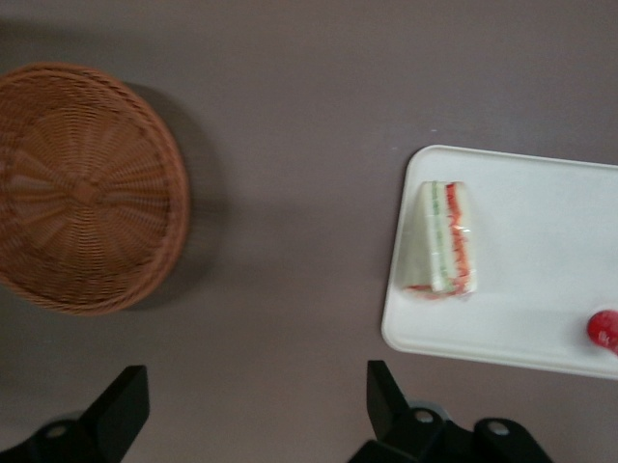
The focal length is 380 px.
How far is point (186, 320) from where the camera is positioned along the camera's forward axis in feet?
1.66

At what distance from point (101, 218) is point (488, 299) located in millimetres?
502

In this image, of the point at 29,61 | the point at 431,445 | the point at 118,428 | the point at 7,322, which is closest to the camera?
the point at 431,445

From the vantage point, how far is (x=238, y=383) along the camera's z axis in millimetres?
516

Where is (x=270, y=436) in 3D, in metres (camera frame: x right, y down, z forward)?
(-0.058, 0.283, 0.526)

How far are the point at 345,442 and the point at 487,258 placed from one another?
1.037 ft

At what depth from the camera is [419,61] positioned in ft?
1.41

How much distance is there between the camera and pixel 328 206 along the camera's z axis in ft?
1.53

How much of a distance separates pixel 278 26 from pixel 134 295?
0.36 m

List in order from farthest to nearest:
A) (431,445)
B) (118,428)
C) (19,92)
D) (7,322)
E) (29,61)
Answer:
1. (7,322)
2. (29,61)
3. (19,92)
4. (118,428)
5. (431,445)

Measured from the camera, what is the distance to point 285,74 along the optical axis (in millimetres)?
443

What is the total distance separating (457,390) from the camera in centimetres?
49.3

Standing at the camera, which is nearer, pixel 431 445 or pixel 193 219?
pixel 431 445

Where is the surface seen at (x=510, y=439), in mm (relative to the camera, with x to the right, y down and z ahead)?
(49, 51, 93)

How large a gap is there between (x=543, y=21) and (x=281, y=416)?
22.94 inches

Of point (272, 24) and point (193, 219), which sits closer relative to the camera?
point (272, 24)

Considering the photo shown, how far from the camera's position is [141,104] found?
0.41 metres

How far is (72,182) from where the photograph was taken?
0.47 meters

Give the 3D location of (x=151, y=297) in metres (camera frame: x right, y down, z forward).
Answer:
(-0.216, 0.082, 0.502)

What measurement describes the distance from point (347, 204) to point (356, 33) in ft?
0.65

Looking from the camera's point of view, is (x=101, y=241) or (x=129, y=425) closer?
(x=129, y=425)

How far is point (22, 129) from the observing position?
0.46 meters

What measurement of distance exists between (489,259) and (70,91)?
1.765 feet
